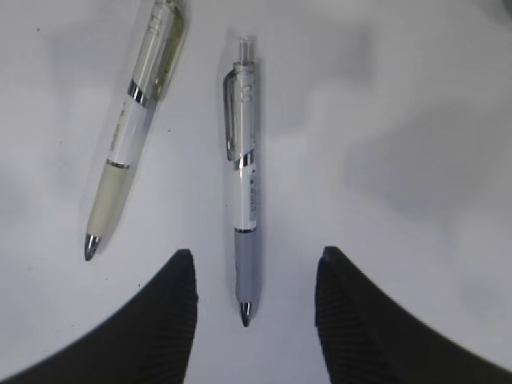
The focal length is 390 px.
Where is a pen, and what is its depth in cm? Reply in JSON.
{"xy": [238, 82], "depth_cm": 19.1}
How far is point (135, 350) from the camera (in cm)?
6.8
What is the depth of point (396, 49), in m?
0.197
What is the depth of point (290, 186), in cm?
20.8
